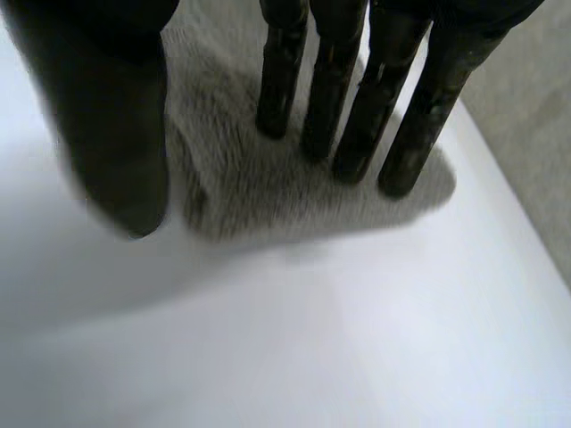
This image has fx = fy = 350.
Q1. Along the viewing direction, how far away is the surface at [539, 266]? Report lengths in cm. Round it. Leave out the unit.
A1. 52

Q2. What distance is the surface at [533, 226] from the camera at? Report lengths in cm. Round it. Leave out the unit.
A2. 58

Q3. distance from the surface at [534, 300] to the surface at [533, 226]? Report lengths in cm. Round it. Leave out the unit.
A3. 18

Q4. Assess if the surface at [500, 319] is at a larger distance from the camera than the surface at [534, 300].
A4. no

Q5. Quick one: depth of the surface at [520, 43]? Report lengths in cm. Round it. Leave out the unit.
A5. 58

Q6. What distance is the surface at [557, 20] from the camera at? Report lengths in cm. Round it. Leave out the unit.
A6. 55

